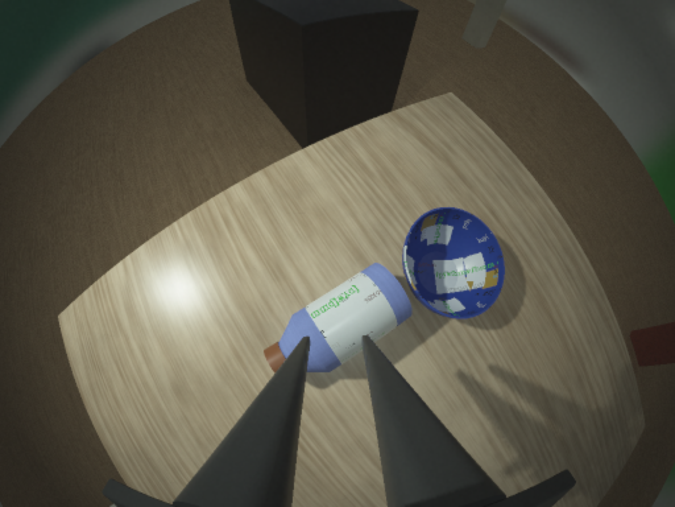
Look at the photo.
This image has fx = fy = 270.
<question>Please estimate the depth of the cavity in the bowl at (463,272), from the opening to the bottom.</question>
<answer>about 4.4 cm</answer>
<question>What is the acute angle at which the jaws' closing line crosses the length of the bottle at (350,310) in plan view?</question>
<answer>about 32°</answer>
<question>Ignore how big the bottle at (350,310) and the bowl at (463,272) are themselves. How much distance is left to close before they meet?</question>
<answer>about 0.9 cm</answer>
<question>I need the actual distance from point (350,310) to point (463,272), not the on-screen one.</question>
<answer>about 13.2 cm</answer>
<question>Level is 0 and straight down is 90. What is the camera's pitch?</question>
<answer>about 72°</answer>
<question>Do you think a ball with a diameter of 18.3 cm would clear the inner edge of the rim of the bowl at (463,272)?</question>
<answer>no</answer>
